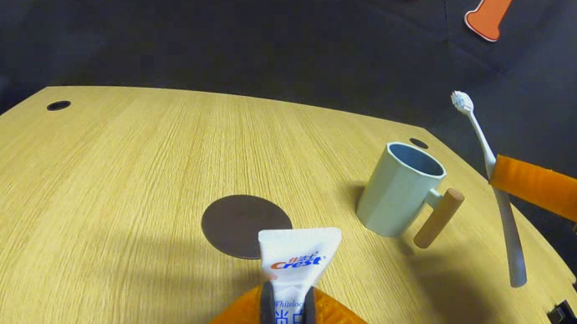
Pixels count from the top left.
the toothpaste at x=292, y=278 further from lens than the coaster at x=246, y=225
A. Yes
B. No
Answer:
B
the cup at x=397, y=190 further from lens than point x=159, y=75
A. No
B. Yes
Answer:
A
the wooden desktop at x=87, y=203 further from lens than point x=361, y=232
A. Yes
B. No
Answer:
B
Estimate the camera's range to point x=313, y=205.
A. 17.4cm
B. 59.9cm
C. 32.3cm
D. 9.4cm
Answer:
C
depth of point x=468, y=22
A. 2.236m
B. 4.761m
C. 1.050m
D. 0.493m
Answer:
D
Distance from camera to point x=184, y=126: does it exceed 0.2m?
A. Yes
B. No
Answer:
A
